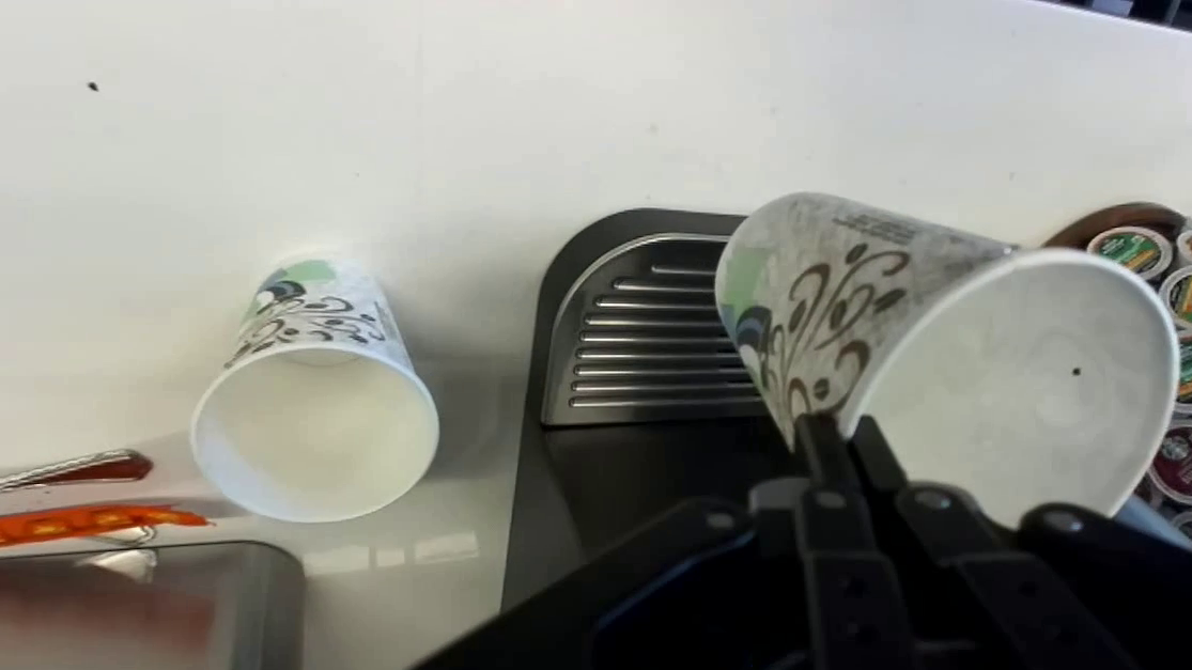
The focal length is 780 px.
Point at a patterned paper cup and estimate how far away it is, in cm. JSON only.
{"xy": [315, 413], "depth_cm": 36.3}
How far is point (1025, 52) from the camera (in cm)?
46.1
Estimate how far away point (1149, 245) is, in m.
0.495
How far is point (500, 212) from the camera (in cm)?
40.6
